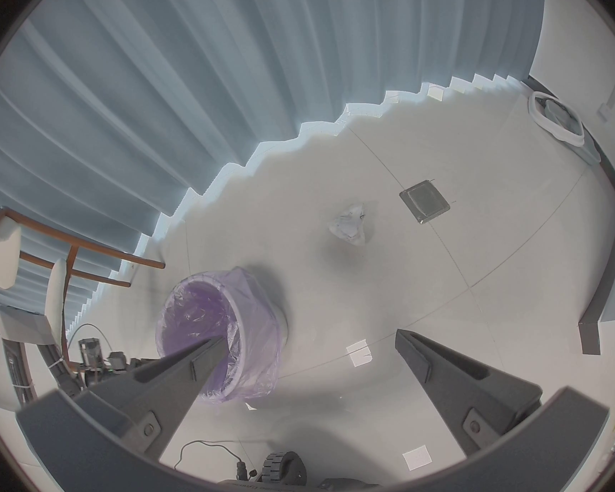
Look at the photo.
viewer distance to the surface at 225,295 = 28.9 cm
lens-to-surface at 428,350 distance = 6.5 cm
viewer distance to the surface at 293,349 = 45.2 cm
3D distance between the surface at 313,100 and the surface at 469,300 = 80.1 cm
